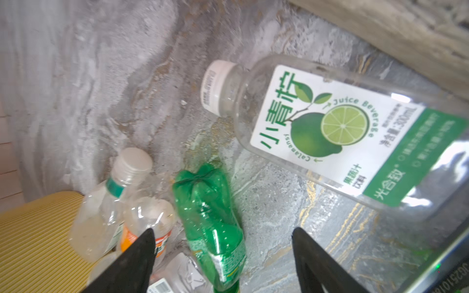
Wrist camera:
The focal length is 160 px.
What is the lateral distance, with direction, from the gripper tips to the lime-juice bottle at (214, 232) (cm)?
left by 1.1 centimetres

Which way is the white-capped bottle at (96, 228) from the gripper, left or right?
left

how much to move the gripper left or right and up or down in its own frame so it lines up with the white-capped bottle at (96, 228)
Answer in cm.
left by 16.7 centimetres, down by 9.7 centimetres

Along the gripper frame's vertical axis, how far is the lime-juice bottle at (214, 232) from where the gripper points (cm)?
down by 4.8 centimetres

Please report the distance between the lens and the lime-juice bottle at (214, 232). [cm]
roughly 15.2 centimetres

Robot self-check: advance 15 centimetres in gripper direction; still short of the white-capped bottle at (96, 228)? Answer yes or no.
no

